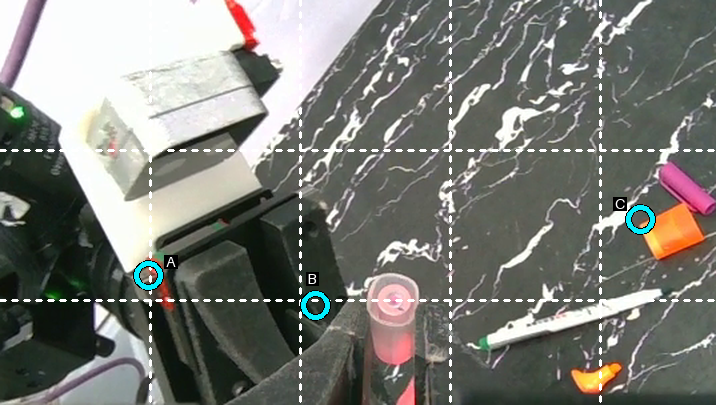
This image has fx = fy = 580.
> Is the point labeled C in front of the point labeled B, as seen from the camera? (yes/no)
no
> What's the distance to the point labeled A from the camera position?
about 19.7cm
